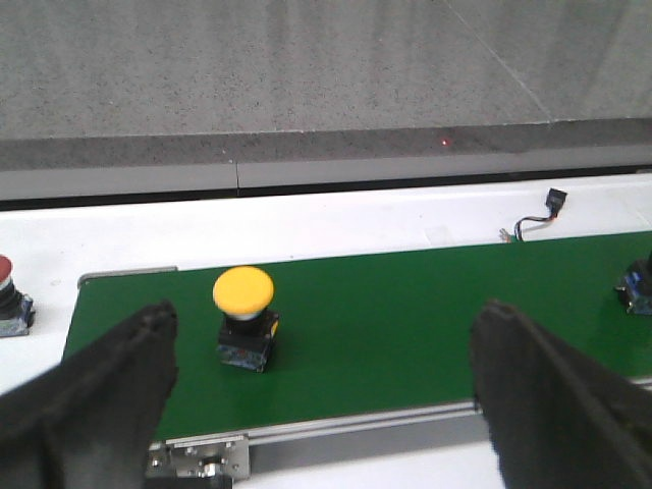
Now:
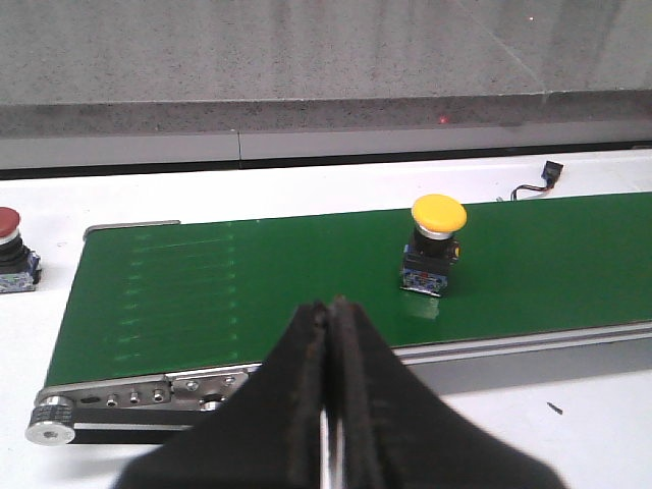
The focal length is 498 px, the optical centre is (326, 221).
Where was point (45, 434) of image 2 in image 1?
out of view
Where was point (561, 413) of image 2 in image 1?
hidden
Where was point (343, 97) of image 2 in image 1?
[344, 127]
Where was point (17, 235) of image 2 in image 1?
[10, 282]
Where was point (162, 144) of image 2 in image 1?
[158, 174]
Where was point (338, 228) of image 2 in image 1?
[340, 274]
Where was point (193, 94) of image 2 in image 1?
[189, 125]
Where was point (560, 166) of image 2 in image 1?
[564, 194]
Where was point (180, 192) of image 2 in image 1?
[177, 224]
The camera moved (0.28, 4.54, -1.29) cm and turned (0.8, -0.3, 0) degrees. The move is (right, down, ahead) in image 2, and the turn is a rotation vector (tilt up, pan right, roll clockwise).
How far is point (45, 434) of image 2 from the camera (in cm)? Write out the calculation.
In image 1: out of view, so can't triangulate
Estimated depth ≈ 30.4 cm
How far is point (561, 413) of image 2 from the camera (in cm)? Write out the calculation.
In image 1: hidden, so can't triangulate
Estimated depth ≈ 39.6 cm
